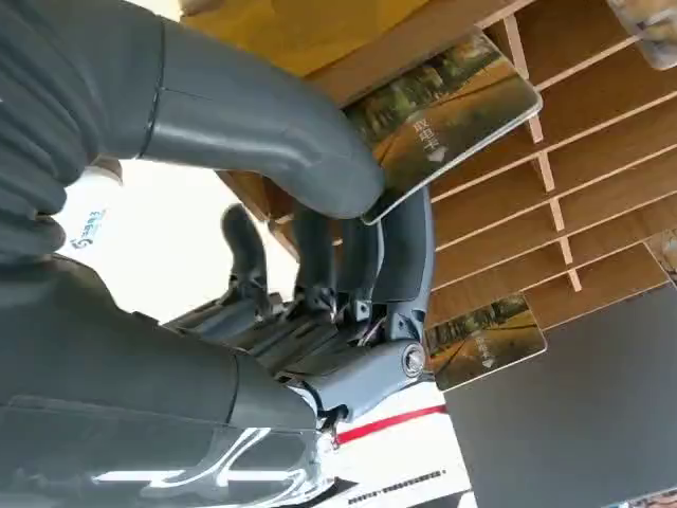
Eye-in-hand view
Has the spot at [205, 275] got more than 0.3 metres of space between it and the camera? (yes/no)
yes
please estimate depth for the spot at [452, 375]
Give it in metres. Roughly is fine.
about 0.21 metres
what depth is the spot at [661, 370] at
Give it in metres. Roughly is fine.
about 0.28 metres
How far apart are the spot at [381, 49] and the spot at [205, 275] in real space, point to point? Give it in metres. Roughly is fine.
about 0.30 metres
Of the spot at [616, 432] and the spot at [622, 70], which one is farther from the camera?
the spot at [616, 432]
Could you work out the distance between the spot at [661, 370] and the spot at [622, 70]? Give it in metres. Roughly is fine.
about 0.23 metres
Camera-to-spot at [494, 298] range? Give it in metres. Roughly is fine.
about 0.21 metres
